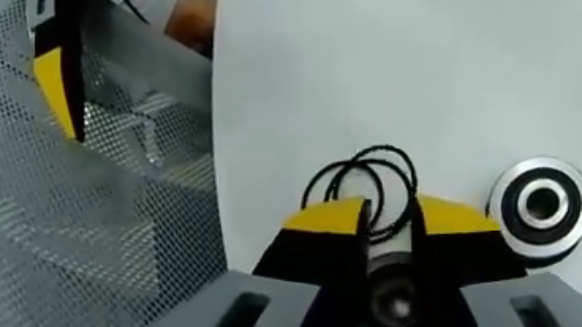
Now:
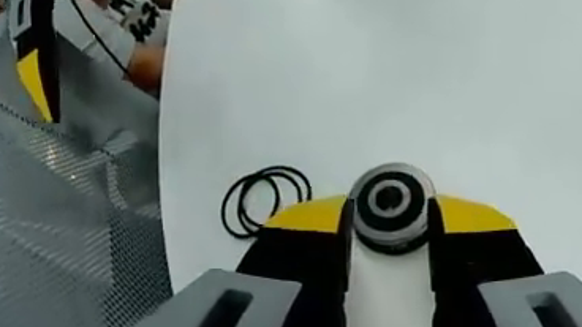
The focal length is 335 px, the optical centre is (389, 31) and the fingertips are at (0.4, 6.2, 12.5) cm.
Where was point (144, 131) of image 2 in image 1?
[190, 97]
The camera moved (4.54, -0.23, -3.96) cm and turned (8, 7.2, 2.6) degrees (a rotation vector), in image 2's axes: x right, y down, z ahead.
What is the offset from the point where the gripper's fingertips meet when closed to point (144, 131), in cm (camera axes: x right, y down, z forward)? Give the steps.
Match in image 1: (190, 97)
Lens distortion: too large to triangulate
Depth by eye: about 23.9 cm
Right of the camera: about -22.7 cm
Down from the camera: about 9.3 cm
Offset = (right, down, depth) - fingertips = (-22.7, 9.3, 23.9) - (0.4, 6.2, 12.5) = (-23.1, 3.1, 11.4) cm
Would closing now pinch that exact spot? no
